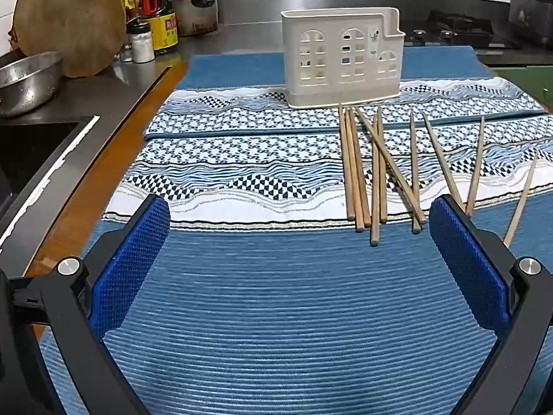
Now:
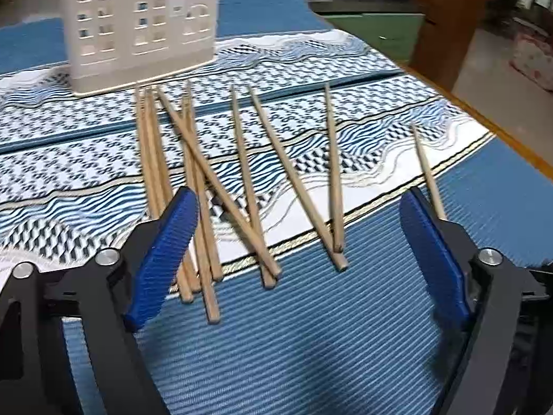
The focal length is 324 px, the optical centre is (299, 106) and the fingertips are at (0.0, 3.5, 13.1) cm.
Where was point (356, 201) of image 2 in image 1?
[488, 194]
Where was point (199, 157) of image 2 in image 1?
[384, 152]
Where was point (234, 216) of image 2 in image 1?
[402, 189]
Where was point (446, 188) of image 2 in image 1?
out of view
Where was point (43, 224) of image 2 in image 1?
[263, 178]
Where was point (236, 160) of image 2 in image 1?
[409, 159]
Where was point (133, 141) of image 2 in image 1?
[336, 139]
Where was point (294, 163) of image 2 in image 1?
[449, 165]
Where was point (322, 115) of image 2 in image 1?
[475, 138]
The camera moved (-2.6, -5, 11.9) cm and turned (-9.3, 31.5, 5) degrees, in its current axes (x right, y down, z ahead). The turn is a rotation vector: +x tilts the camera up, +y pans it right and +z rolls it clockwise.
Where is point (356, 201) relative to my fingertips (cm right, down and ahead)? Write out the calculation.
Same point in image 1: (488, 194)
Lens distortion: too large to triangulate
Depth ~ 26.0 cm
Right of the camera ~ 4.8 cm
Down from the camera ~ 8.0 cm
From the fingertips = (right, down, depth) - fingertips = (4.8, 8.0, 26.0) - (0.0, 3.5, 13.1) = (4.8, 4.5, 12.9) cm
If I closed now, would that point be between the fingertips? no
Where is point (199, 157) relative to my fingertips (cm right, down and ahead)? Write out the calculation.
Same point in image 1: (384, 152)
Lens distortion: small
Without the rotation = (384, 152) rotated by (9.3, -31.5, -5) degrees = (202, 98)
Shift in y = 98 - 157 = -59 px
Pixels from centre = 98 - 106 = -8 px
Depth = (focal length * move down - pixels from centre * move ahead) / shift = (324 * (-5) - (-8) * 11.9) / (-59) = (-1620 - (-95.2)) / (-59) = -1524.8 / (-59) = 25.8 cm
Right of the camera ~ -8.3 cm
Down from the camera ~ 4.3 cm
From the fingertips = (right, down, depth) - fingertips = (-8.3, 4.3, 25.8) - (0.0, 3.5, 13.1) = (-8.3, 0.8, 12.7) cm
If I closed now, would that point be between the fingertips? no
